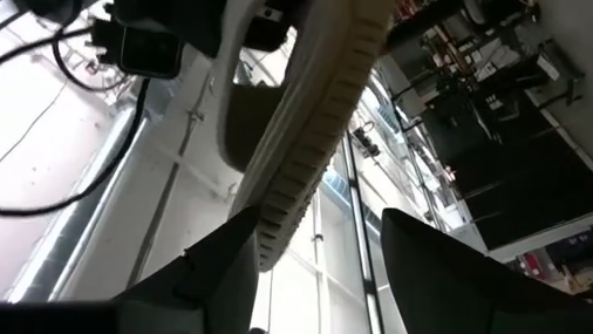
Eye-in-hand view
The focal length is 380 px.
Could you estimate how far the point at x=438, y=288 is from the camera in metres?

I'd say 0.08 meters.

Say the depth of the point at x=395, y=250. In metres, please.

I'd estimate 0.09 meters.

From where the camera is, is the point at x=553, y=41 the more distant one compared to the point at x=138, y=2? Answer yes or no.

yes

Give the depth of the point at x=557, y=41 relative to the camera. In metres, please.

Roughly 3.51 meters.

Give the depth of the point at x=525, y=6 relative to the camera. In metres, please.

Looks like 3.62 meters.

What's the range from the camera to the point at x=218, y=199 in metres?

3.38 meters from the camera.

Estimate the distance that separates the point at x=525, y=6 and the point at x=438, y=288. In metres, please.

The distance is about 4.44 meters.

